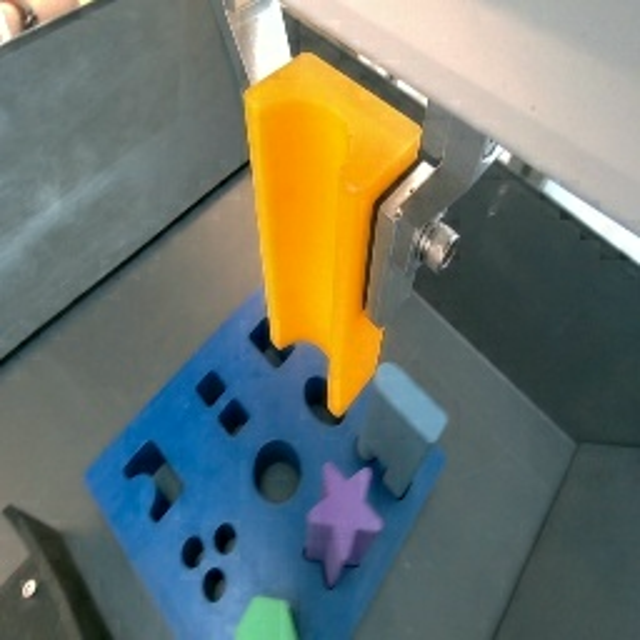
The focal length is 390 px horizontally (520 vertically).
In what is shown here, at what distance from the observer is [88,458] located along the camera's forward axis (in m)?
0.39

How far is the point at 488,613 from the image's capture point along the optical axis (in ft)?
1.13

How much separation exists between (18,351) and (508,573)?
0.54m

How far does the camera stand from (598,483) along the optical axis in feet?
1.20

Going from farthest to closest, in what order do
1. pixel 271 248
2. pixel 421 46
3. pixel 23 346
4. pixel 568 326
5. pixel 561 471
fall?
pixel 23 346 → pixel 561 471 → pixel 568 326 → pixel 271 248 → pixel 421 46

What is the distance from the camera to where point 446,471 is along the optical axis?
39.7 centimetres

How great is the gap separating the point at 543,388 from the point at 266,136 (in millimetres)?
403

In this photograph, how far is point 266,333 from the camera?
1.378 feet

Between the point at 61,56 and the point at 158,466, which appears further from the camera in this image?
the point at 61,56

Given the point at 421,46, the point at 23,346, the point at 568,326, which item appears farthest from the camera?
the point at 23,346

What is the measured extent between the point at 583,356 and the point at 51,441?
532 millimetres

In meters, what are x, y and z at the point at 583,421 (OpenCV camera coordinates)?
(0.278, 0.078, 0.396)

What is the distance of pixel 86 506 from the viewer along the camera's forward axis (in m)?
0.37

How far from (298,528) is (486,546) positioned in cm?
18.5

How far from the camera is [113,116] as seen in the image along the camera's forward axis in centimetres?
47.8

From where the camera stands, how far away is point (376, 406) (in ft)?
0.92

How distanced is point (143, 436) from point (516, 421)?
0.38 m

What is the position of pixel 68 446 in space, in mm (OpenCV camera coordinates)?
(-249, 97, 395)

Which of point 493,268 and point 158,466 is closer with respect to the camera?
point 158,466

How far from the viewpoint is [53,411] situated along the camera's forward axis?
41.0 centimetres

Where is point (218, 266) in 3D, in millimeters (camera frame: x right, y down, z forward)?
(-119, -51, 496)

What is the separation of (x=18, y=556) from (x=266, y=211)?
376 mm

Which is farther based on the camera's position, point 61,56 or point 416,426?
point 61,56
